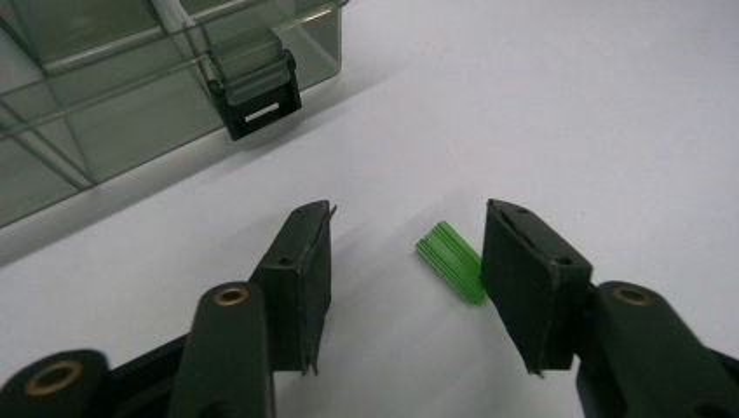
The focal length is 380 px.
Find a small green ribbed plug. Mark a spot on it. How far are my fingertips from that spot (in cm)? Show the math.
Where the fingertips would meet: at (402, 234), depth ≈ 11.4 cm
Small green ribbed plug: at (450, 262), depth ≈ 11.3 cm
Ahead = object depth − fingertip depth = 11.3 − 11.4 = -0.1 cm
Right of the fingertips ≈ 1.5 cm
Down from the fingertips ≈ 0.8 cm
Straight-line distance = √(ahead² + right² + down²) = √((-0.1)² + 1.5² + 0.8²) = 1.7 cm
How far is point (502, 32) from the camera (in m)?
0.17
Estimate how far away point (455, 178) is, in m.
0.13
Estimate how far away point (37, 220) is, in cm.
11.5
